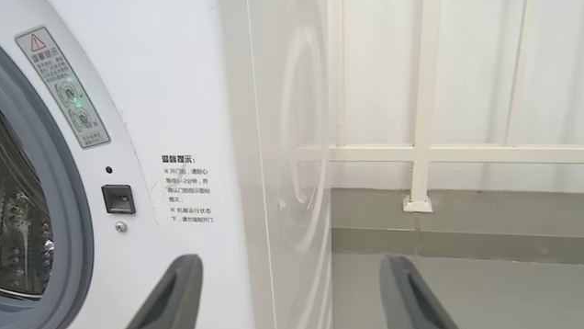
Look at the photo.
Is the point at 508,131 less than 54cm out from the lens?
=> no
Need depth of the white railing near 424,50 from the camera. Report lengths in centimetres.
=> approx. 107.8cm
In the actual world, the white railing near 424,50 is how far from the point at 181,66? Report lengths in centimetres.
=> approx. 91.7cm
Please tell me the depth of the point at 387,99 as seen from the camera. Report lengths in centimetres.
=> approx. 125.7cm
